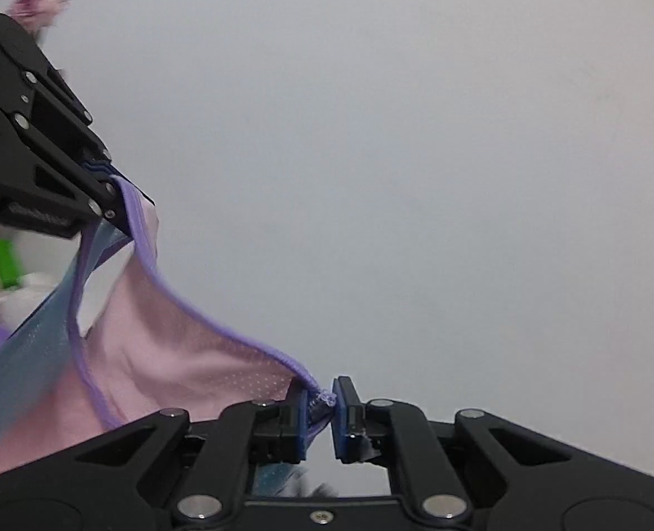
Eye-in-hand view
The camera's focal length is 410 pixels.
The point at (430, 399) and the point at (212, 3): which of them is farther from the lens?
the point at (212, 3)
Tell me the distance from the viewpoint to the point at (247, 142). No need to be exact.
~67 cm
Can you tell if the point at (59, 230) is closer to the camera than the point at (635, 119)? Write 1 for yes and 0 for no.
1
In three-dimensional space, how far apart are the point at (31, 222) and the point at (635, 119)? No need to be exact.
~79 cm
